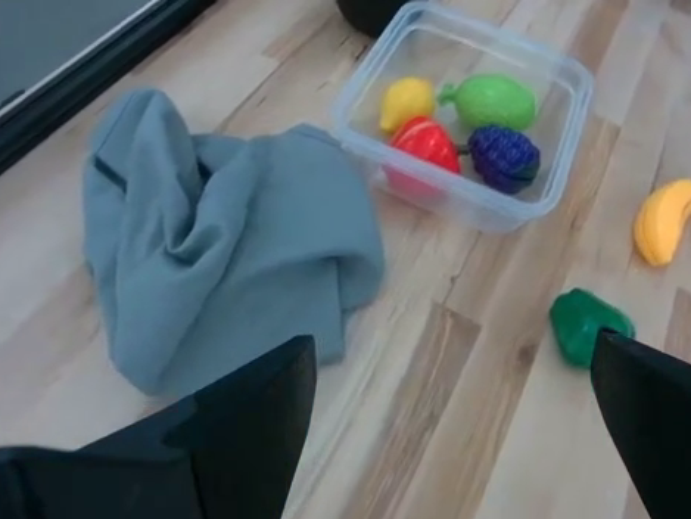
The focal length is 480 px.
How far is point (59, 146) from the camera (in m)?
0.359
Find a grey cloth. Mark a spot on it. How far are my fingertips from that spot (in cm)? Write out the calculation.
Where the fingertips would meet: at (451, 354), depth ≈ 11.0 cm
Grey cloth: at (233, 244), depth ≈ 27.6 cm
Ahead = object depth - fingertip depth = 27.6 - 11.0 = 16.6 cm
Right of the fingertips ≈ -11.1 cm
Down from the fingertips ≈ -3.5 cm
Distance = √(ahead² + right² + down²) = √(16.6² + (-11.1)² + (-3.5)²) = 20.3 cm
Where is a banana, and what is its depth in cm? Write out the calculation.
Position in the image: (678, 199)
Opposite edges: (643, 202), (682, 229)
Apparent span = √((682 - 643)² + (229 - 202)²) = 47 px
Actual span ≈ 3.7 cm
Depth = focal length · actual span / apparent span = 480 · 3.7 / 47 = 37.8 cm
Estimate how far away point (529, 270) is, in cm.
37.6
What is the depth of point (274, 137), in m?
0.341
